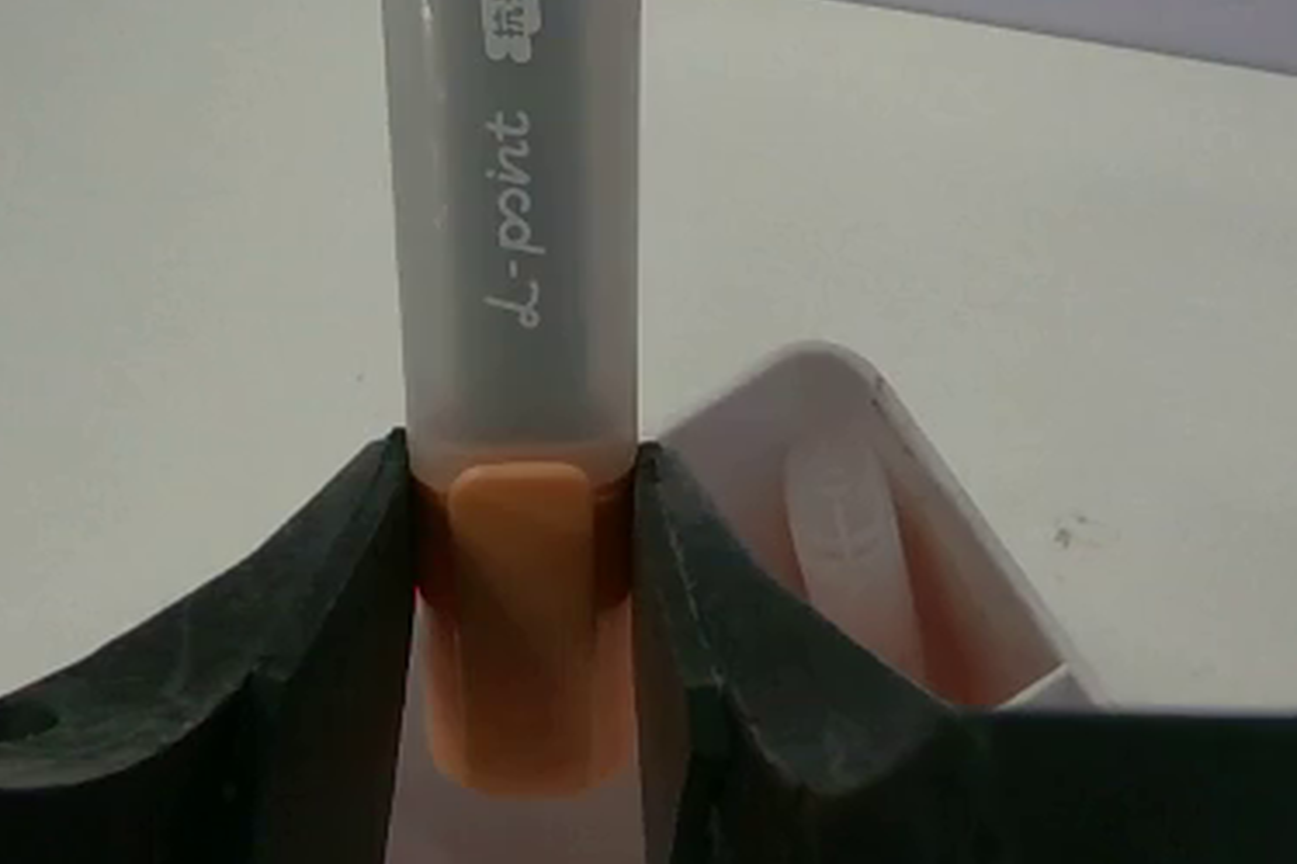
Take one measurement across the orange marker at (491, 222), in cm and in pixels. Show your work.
Actual span ≈ 2.2 cm
Endpoints: (397, 222), (636, 222)
Span in pixels = 636 - 397 = 239 px
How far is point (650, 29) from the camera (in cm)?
43.3
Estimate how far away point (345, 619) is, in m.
0.10
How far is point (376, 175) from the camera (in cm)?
42.7
